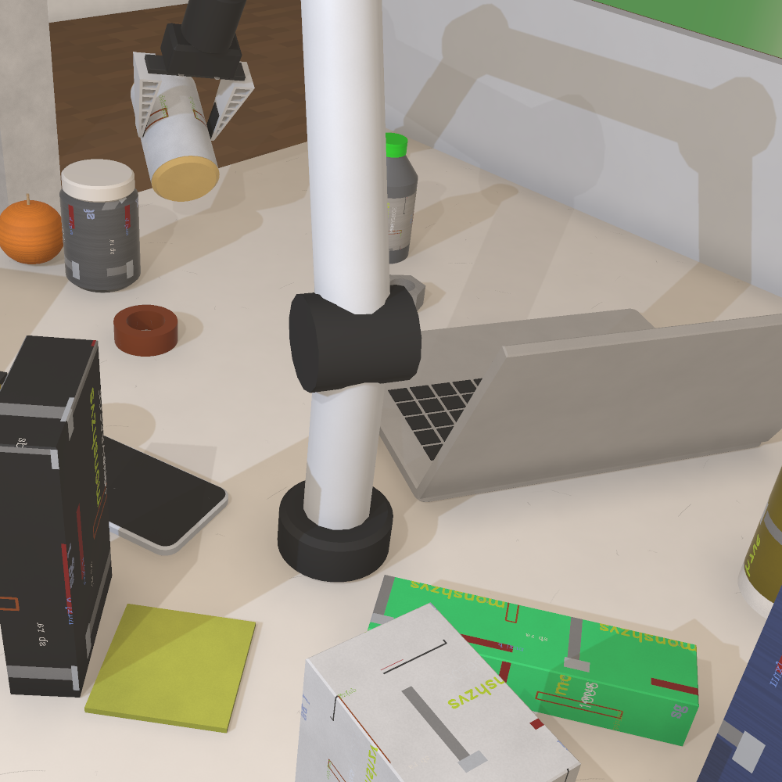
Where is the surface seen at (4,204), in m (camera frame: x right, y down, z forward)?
(-0.685, -0.330, 1.891)

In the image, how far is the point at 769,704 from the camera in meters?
0.491

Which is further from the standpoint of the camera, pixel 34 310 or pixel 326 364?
pixel 34 310

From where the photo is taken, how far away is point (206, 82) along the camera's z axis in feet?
12.451

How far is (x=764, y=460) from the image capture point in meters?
0.857

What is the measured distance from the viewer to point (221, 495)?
2.430 feet

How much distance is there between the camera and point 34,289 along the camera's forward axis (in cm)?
95.5

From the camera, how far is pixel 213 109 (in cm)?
104.8

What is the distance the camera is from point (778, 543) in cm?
68.3

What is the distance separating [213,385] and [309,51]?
354 mm

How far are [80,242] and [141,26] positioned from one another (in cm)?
364.5

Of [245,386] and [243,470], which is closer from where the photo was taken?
[243,470]

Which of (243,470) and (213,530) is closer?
(213,530)

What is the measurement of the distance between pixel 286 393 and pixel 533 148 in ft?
1.727

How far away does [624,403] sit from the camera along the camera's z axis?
28.11 inches

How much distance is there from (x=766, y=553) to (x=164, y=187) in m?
0.645

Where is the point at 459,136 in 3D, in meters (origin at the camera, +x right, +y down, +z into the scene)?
(0.083, -0.310, 1.297)
